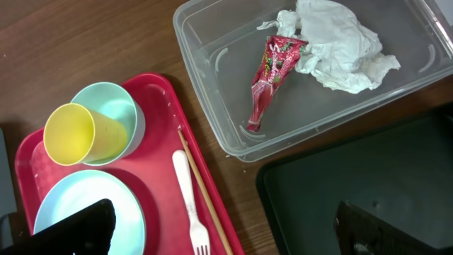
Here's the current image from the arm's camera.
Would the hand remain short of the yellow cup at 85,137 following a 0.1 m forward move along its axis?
Yes.
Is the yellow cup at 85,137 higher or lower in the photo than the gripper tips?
Higher.
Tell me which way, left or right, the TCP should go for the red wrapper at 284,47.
Right.
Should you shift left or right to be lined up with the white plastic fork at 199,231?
Left.
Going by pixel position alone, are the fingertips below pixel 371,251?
No.
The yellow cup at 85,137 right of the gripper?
No.
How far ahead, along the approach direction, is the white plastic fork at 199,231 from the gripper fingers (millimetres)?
Approx. 153 mm.
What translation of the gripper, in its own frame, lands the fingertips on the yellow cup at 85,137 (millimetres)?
199 mm to the left, 77 mm down and 217 mm forward.
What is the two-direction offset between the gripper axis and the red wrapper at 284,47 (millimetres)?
79 mm to the right and 41 mm up.
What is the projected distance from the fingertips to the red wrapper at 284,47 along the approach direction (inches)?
Approx. 10.0 in.
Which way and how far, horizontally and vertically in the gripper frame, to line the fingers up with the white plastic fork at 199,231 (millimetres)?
35 mm to the left and 187 mm down.
